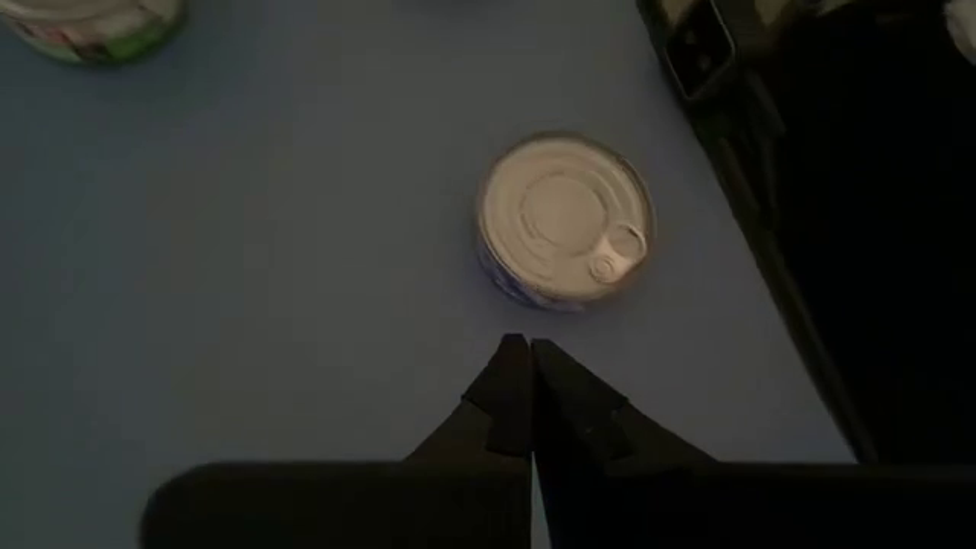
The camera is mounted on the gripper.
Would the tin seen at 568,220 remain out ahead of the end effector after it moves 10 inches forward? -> no
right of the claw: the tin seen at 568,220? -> yes
